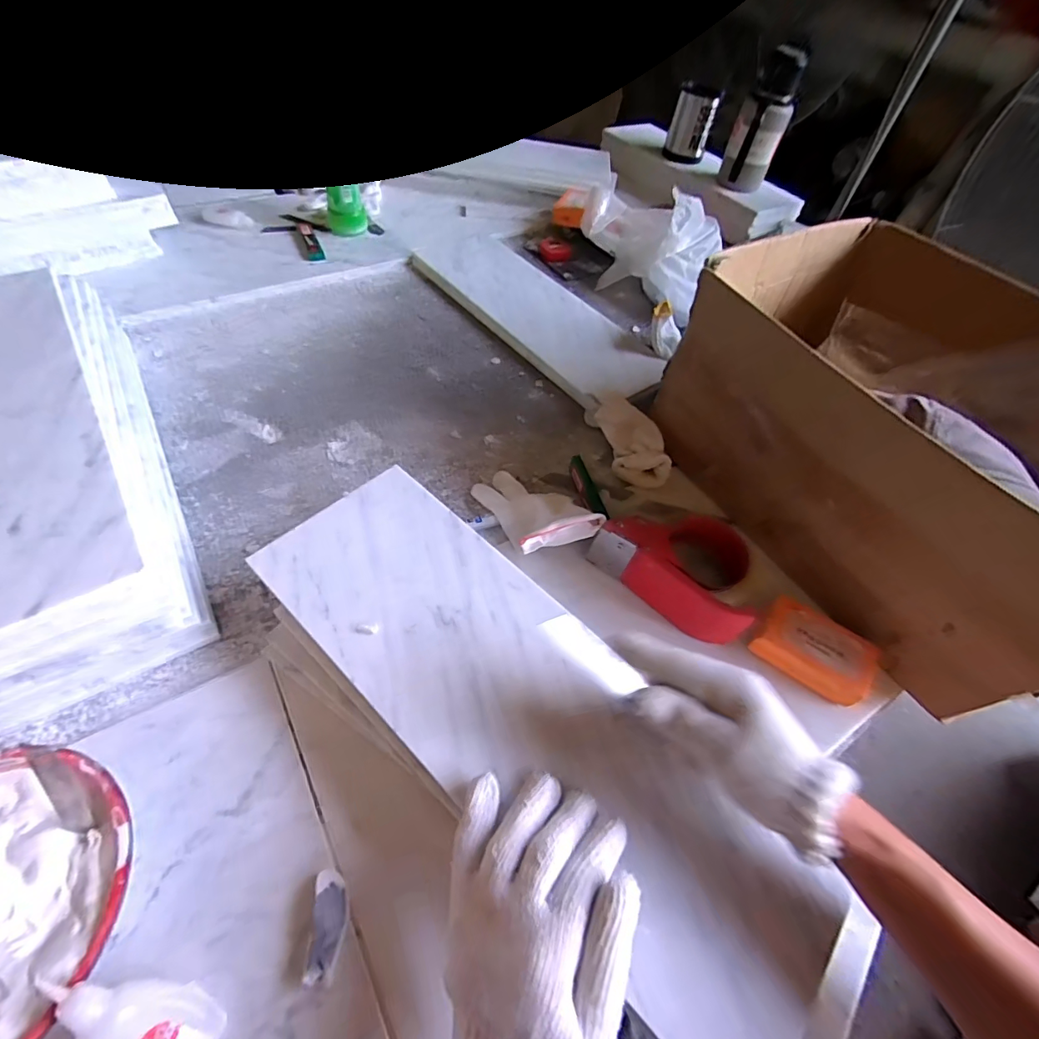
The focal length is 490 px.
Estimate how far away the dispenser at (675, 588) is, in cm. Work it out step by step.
Edge pixels: (608, 520), (749, 628)
Physical size ~ 16.7 cm
Size in pixels = sqrt((749 - 608)**2 + (628 - 520)**2) = 178 px
Distance from the camera = focal length * physical size / size in pixels = 490 * 16.7 / 178 = 46.0 cm
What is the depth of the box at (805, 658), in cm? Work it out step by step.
Edge pixels: (762, 619), (873, 687)
Physical size ~ 11.4 cm
Size in pixels = sqrt((873 - 762)**2 + (687 - 619)**2) = 130 px
Distance from the camera = focal length * physical size / size in pixels = 490 * 11.4 / 130 = 43.0 cm
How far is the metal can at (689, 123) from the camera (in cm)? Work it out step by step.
Edge pixels: (703, 85), (679, 163)
Physical size ~ 17.2 cm
Size in pixels = sqrt((703 - 679)**2 + (163 - 85)**2) = 82 px
Distance from the camera = focal length * physical size / size in pixels = 490 * 17.2 / 82 = 102.8 cm
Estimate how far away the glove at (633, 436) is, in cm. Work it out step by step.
Edge pixels: (606, 394), (656, 488)
Physical size ~ 12.4 cm
Size in pixels = sqrt((656 - 606)**2 + (488 - 394)**2) = 106 px
Distance from the camera = focal length * physical size / size in pixels = 490 * 12.4 / 106 = 57.3 cm
